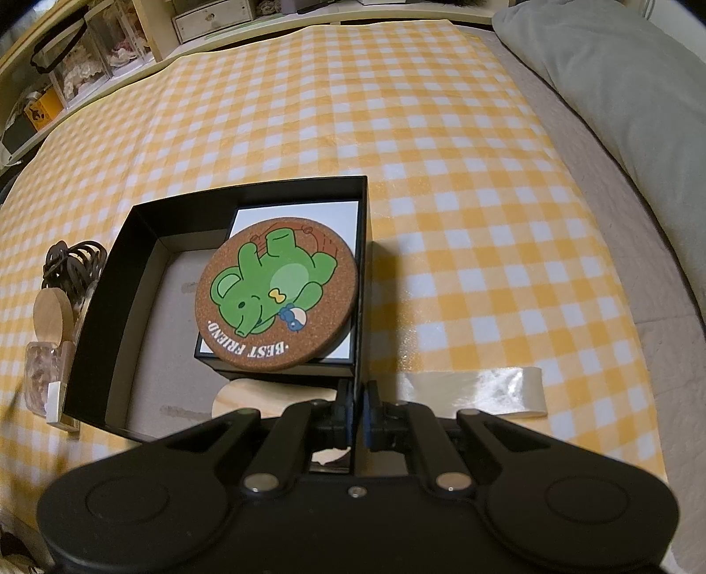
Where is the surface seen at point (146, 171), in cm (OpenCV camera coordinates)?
(-26.5, -16.8, 31.9)

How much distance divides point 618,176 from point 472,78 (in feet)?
0.736

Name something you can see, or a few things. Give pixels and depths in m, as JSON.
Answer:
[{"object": "wooden disc", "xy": [265, 395], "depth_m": 0.184}, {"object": "white-topped inner box", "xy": [305, 212], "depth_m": 0.206}, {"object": "black box", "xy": [110, 309], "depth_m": 0.196}, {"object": "cork coaster", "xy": [276, 294], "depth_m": 0.174}, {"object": "checked cloth", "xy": [441, 177], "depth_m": 0.273}]

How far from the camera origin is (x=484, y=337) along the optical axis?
0.708ft

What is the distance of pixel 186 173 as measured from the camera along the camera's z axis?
31.0 cm

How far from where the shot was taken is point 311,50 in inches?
14.98

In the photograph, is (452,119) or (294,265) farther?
(452,119)

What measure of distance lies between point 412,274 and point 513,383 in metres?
0.107

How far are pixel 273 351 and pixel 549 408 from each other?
0.594ft

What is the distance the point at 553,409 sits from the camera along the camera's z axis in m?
0.189

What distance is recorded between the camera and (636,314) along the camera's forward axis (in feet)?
0.694

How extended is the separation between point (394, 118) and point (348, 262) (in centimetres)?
22.3

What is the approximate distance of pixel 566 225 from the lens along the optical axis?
24.5cm

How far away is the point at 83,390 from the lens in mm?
161

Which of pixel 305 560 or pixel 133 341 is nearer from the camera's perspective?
pixel 305 560

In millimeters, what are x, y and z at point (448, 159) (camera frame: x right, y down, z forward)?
(84, -139, 280)

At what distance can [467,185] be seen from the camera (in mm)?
267
